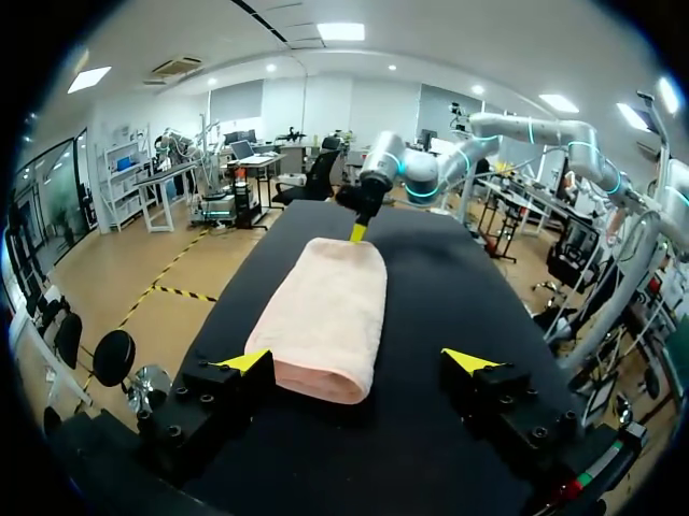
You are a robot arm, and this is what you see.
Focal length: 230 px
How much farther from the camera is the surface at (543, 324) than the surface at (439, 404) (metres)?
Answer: 0.67
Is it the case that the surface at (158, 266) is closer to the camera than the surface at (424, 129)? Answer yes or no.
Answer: yes
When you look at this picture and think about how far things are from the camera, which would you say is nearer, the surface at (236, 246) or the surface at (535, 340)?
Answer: surface at (535, 340)
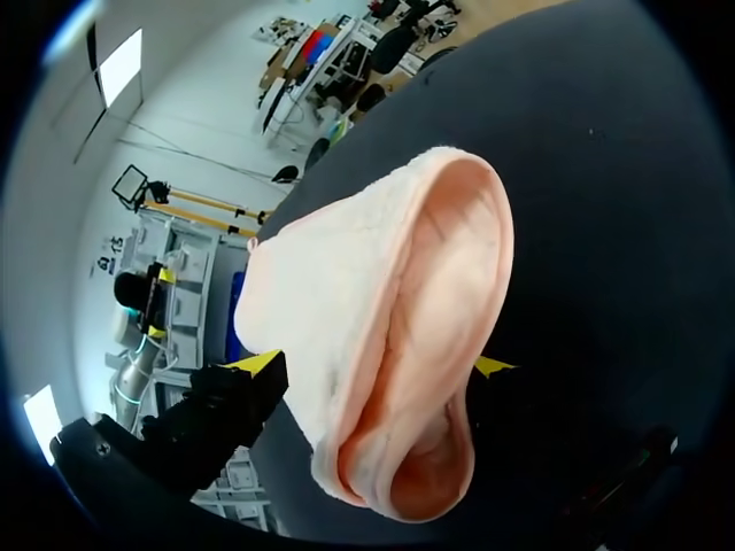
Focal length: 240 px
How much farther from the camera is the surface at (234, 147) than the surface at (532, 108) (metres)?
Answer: 1.73
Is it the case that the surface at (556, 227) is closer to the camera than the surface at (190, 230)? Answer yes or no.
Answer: yes
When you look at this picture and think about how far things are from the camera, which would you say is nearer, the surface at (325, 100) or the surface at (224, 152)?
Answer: surface at (224, 152)
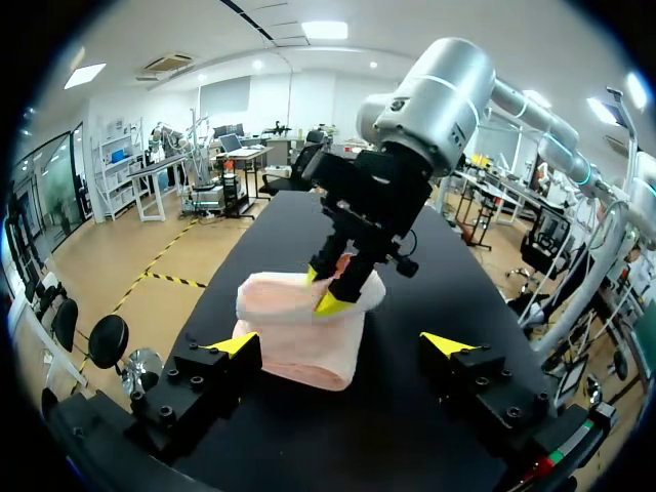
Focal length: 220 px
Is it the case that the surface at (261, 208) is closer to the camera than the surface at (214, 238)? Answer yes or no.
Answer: no
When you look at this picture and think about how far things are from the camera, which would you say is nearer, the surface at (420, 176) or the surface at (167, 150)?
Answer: surface at (420, 176)
